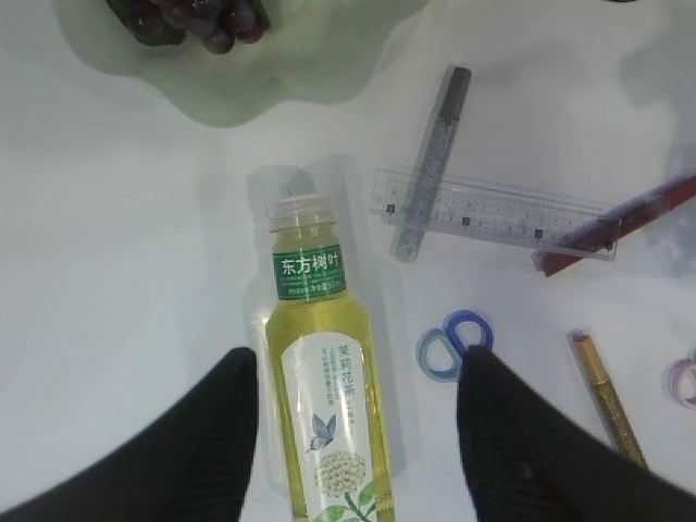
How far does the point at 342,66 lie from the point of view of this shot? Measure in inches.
13.5
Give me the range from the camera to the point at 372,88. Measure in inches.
13.6
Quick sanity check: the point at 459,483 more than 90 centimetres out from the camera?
nope
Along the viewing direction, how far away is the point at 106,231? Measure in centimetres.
32.9
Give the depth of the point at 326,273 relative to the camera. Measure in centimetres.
29.8
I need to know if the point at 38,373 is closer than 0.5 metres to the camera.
yep
